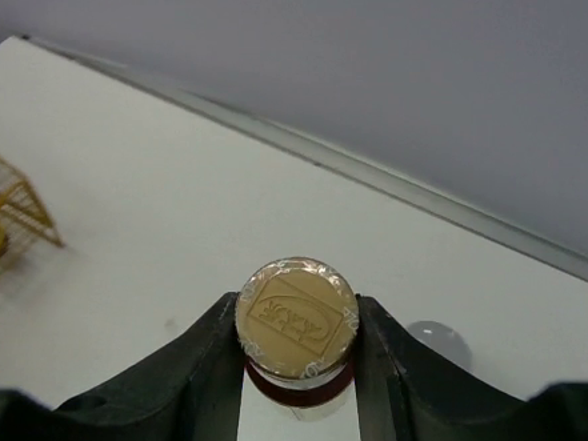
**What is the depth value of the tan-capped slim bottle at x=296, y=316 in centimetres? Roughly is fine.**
roughly 11 centimeters

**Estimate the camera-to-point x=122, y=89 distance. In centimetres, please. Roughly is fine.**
roughly 72 centimeters

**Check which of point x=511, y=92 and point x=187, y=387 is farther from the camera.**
point x=511, y=92

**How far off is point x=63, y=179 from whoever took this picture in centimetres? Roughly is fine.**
roughly 63 centimeters

